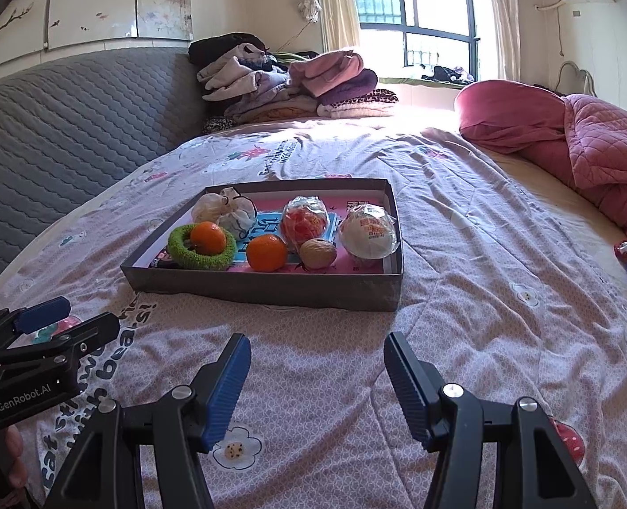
point [333, 75] vs point [298, 486] depth delta (millimeters) = 918
farther object (point [229, 46] | point [274, 491]) = point [229, 46]
range to point [301, 426] (millimeters) = 140
